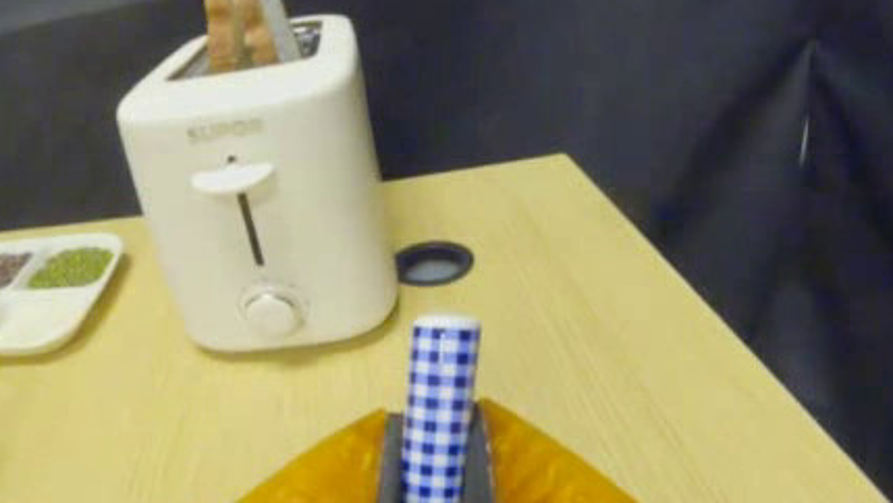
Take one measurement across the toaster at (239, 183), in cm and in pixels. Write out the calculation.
Actual span ~ 12.1 cm
Edges: (138, 201), (376, 160)
Span in pixels = sqrt((376 - 138)**2 + (201 - 160)**2) = 242 px
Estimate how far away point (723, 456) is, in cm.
23.1
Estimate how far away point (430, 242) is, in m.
0.46
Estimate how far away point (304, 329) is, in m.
0.33
